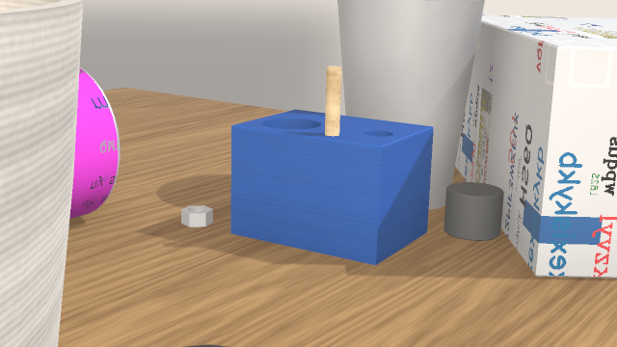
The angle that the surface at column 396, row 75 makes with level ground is 84°.
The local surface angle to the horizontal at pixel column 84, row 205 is 46°.
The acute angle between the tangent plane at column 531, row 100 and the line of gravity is 0°.
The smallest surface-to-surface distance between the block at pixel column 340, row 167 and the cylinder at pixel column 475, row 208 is 0.8 centimeters.
